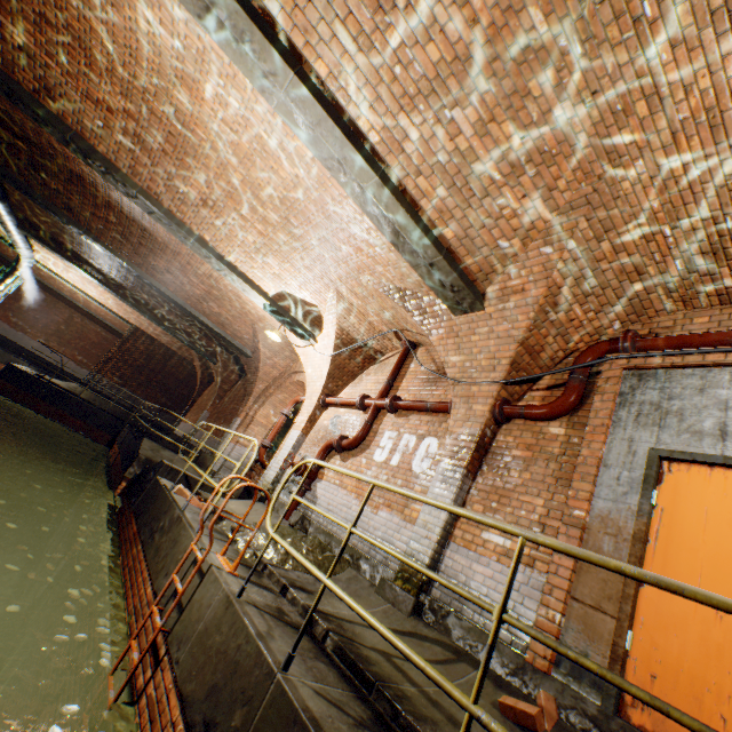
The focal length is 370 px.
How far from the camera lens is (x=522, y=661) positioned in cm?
329

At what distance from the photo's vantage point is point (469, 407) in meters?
5.33

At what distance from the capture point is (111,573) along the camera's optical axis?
5328 millimetres

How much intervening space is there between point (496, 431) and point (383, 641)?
113 inches

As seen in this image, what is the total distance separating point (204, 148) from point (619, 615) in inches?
307

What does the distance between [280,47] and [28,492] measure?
19623 mm

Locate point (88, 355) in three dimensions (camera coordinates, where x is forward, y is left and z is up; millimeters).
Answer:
(26469, 20058, 786)

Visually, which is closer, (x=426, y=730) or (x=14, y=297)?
(x=426, y=730)

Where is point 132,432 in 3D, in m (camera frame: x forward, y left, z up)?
(14.32, 9.15, -2.62)

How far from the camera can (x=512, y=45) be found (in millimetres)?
3018

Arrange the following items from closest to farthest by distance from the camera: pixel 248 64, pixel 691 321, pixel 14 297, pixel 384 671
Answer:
pixel 384 671 → pixel 248 64 → pixel 691 321 → pixel 14 297

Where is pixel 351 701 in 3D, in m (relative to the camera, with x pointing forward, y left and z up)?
(2.43, 0.09, -2.22)

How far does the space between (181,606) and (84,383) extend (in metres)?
19.2

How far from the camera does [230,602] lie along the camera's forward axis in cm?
305

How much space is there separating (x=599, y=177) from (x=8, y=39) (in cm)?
865

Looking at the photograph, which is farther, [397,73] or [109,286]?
[109,286]

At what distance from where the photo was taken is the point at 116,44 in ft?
16.3

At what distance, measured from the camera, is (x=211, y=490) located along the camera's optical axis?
7.90 metres

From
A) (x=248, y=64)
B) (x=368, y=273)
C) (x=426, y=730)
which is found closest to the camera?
(x=426, y=730)

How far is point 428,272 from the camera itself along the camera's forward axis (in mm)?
5105

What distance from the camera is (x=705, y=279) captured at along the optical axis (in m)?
3.89

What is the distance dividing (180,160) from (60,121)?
2.33m

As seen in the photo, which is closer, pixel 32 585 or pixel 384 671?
pixel 384 671
